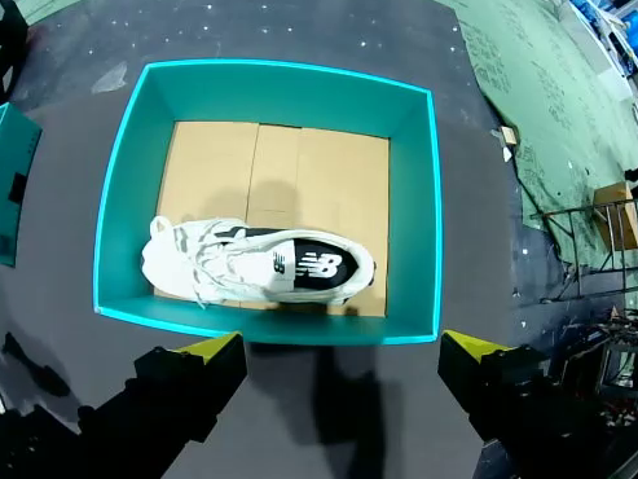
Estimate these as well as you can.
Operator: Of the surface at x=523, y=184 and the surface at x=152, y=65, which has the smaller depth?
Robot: It's the surface at x=152, y=65.
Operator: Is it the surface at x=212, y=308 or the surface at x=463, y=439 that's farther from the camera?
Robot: The surface at x=463, y=439 is further.
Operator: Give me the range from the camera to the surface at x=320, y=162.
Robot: The surface at x=320, y=162 sits about 40.5 centimetres away.
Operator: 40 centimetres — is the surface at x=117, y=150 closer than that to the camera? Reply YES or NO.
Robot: YES
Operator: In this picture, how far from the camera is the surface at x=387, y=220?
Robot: It's roughly 41.1 centimetres from the lens.
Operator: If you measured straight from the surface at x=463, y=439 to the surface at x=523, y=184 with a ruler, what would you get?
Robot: Estimated: 162.7 centimetres.
